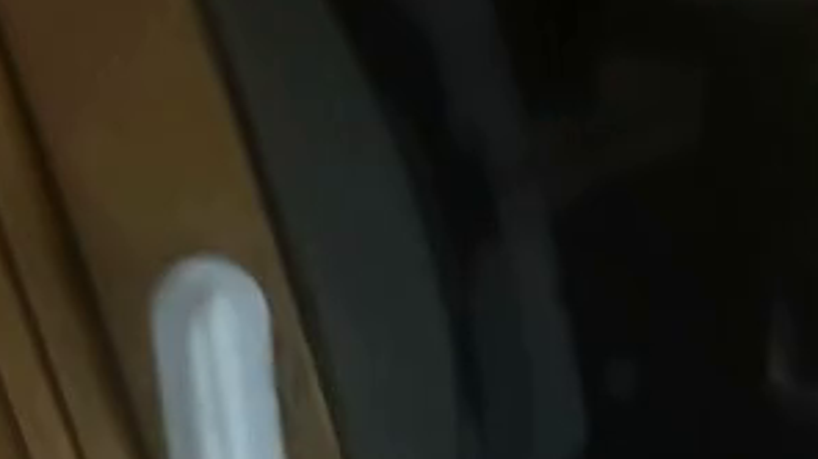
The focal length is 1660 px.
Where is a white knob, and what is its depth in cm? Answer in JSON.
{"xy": [208, 313], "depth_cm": 21.7}
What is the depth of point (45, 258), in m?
0.23
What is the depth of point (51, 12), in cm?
21.6
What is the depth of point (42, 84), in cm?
21.9
